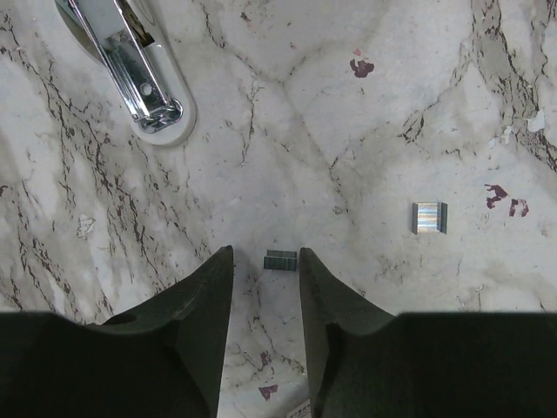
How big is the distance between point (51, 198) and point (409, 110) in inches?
6.48

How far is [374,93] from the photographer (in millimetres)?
143

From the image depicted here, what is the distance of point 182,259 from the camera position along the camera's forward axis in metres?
0.156

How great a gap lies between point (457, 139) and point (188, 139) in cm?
11.6

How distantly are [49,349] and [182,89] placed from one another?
0.126 meters

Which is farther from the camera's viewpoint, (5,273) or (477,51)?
(5,273)

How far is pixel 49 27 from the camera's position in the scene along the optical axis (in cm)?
14.6

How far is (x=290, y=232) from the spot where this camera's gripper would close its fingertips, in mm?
15

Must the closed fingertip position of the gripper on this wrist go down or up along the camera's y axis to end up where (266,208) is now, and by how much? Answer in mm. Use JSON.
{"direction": "up", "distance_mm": 21}

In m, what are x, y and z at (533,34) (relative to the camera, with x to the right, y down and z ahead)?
(0.102, -0.072, 0.137)

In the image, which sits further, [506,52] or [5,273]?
[5,273]

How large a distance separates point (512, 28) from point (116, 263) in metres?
0.198

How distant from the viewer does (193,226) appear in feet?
0.506

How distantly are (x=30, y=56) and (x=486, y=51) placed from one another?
195mm

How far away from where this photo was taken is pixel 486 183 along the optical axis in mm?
145

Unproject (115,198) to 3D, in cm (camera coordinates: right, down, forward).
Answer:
(-7.6, -0.6, 15.4)

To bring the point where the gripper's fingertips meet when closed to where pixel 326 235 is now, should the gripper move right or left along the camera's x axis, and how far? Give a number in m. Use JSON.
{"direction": "right", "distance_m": 0.027}

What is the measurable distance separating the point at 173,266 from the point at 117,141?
0.061 metres

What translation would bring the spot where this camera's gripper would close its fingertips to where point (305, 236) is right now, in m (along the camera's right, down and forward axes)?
(0.017, -0.008, 0.003)

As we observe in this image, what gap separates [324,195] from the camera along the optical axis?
150 millimetres

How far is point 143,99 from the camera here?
5.49 inches

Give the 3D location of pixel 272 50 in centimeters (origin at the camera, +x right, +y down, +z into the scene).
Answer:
(-0.4, -6.8, 14.3)

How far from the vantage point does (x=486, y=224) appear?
0.484ft

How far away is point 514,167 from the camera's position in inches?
5.67
